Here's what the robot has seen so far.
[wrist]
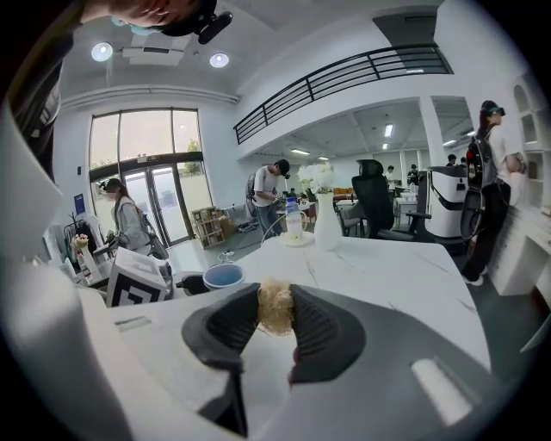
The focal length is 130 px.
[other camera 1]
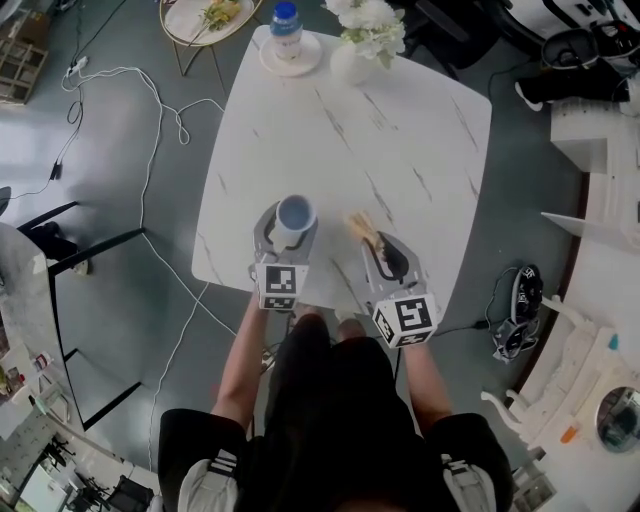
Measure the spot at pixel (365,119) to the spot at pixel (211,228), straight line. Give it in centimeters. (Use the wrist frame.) 462
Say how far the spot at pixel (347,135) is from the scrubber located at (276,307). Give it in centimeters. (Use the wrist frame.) 486
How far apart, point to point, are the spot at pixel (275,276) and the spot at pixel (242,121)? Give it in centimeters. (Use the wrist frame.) 484
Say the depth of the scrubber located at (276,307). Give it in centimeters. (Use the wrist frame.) 9
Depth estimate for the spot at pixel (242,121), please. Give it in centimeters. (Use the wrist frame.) 359
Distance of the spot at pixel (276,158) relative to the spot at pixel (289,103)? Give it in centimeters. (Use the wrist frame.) 264
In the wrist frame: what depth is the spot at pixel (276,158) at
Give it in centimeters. 523
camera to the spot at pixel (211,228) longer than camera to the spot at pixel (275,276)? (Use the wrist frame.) Yep.
